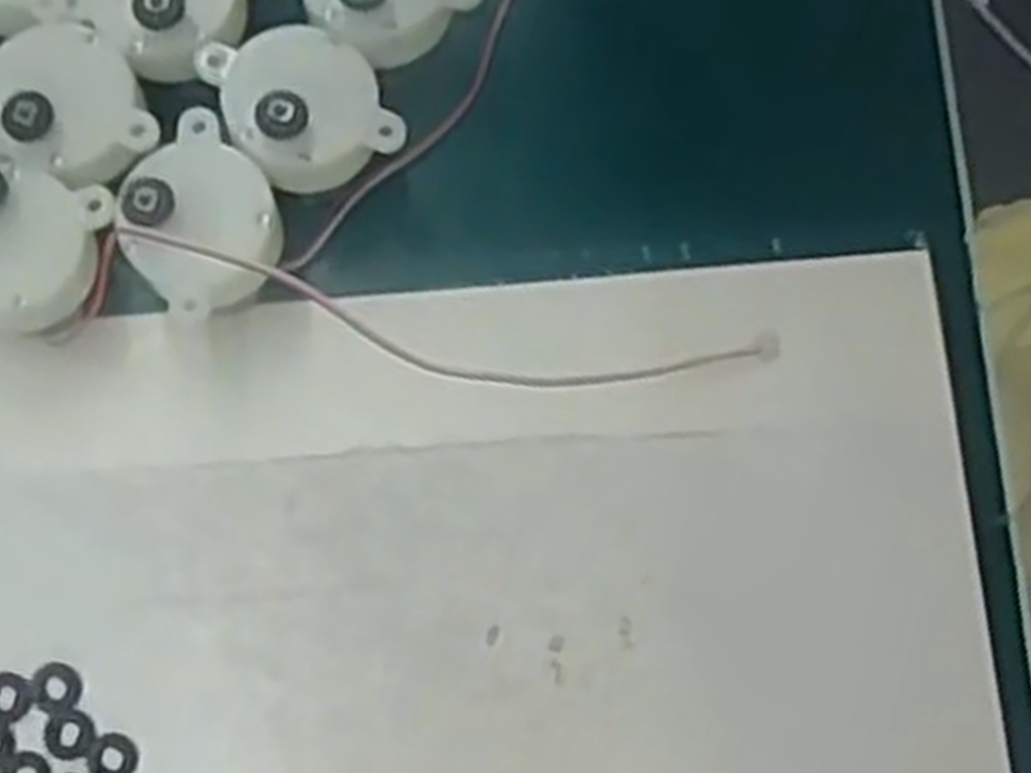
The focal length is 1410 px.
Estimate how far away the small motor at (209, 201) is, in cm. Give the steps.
Opposite edges: (143, 158), (255, 298)
Actual span ≈ 3.8 cm
Span in the image = √((255 − 143)² + (298 − 158)²) = 179 px
Depth = focal length × actual span / span in the image = 1410 × 3.8 / 179 = 29.9 cm
